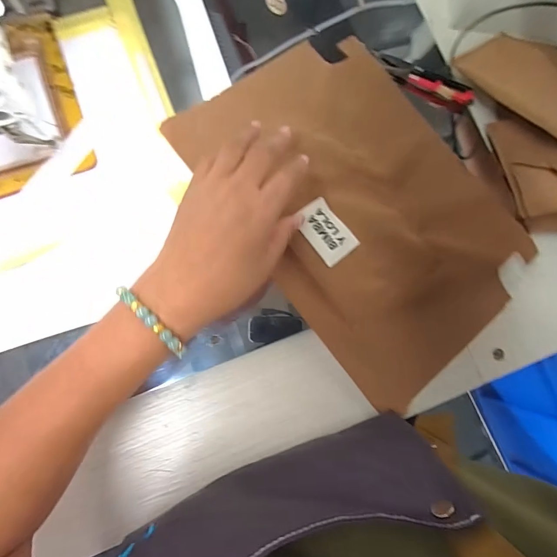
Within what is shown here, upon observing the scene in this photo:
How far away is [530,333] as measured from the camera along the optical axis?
34.2cm

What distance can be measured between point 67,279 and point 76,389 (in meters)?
0.149

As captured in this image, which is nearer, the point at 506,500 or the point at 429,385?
the point at 506,500

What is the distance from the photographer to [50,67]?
330mm

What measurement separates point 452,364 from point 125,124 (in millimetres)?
399

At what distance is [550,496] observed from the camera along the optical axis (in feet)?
0.641

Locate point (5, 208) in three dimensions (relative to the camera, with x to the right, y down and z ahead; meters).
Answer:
(-0.247, -0.063, 0.305)

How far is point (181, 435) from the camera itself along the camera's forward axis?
12.08 inches

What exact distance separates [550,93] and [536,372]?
0.325 metres

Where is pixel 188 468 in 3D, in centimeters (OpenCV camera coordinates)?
(-8.1, 17.1, 30.4)

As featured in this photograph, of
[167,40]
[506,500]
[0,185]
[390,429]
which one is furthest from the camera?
[167,40]

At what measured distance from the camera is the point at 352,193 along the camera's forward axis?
0.333 metres

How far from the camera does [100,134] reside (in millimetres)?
327

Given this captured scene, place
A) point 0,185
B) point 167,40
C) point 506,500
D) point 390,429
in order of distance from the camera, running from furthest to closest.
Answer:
point 167,40 > point 0,185 > point 390,429 > point 506,500

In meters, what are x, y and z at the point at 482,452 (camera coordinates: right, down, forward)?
(0.351, 0.299, 0.582)

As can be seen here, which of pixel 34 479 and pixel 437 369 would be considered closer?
pixel 34 479

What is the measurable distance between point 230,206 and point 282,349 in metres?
0.152

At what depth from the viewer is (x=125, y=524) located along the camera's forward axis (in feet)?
0.957

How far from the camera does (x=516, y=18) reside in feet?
1.279

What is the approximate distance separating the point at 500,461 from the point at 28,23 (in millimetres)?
863

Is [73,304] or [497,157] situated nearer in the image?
[73,304]

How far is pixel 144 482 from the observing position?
0.975ft

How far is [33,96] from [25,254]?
0.156 m
